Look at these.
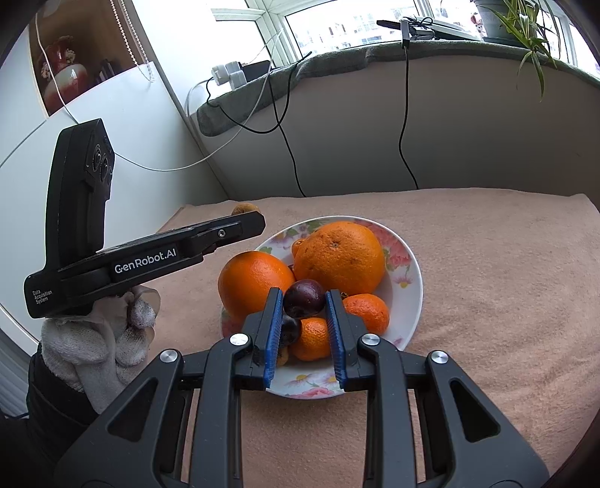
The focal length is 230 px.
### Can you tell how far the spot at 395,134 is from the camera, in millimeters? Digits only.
346

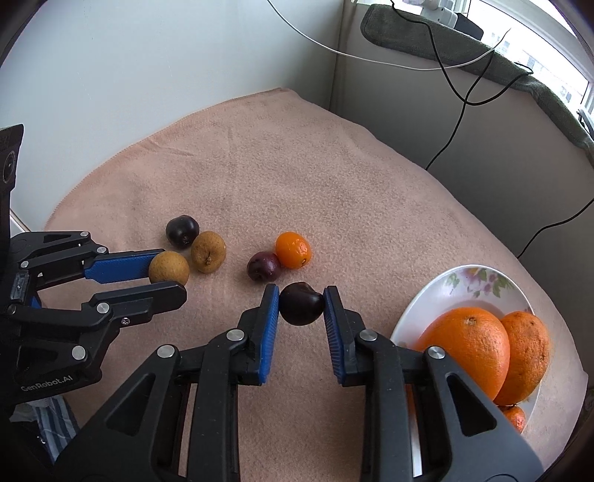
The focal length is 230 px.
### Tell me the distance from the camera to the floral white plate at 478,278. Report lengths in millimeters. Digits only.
137

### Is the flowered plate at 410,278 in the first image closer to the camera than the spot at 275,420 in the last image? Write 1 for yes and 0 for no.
0

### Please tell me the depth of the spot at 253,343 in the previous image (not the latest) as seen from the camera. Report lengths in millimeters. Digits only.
78

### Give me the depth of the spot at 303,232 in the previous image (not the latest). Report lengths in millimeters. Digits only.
252

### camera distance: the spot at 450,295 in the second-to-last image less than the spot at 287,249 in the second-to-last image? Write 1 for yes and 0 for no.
1

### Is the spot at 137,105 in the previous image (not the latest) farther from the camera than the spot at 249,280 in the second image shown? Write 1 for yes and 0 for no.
1

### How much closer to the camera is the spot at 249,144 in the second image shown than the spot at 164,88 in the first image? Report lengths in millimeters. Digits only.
174

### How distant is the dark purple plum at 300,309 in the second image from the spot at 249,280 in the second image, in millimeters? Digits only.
61

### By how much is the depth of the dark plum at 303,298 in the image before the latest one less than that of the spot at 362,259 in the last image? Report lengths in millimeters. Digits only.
59

